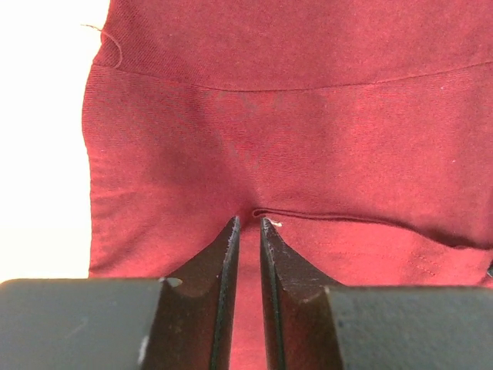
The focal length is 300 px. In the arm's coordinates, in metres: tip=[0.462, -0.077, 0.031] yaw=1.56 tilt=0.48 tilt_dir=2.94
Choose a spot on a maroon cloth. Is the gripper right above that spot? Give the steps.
Maroon cloth: pixel (334, 119)
Spot straight below the gripper: (246, 212)
Gap right in the picture ≈ 0.043 m
Gap up in the picture ≈ 0.049 m
Picture right, in the arm's axes = (cos(yaw), sin(yaw)) = (cos(1.56), sin(1.56)) = (0.011, 1.000)
Picture up, in the arm's axes = (-sin(yaw), cos(yaw)) = (-1.000, 0.011)
Move = gap right · picture right + gap up · picture up = 0.043 · (0.011, 1.000) + 0.049 · (-1.000, 0.011) = (-0.049, 0.044) m
Target = tip + move = (0.462, -0.077) + (-0.049, 0.044) = (0.413, -0.033) m
Distance to move = √((-0.049)² + 0.044²) = 0.066 m
Lined up (within 0.02 m)? 0.066 ≥ 0.02, so no
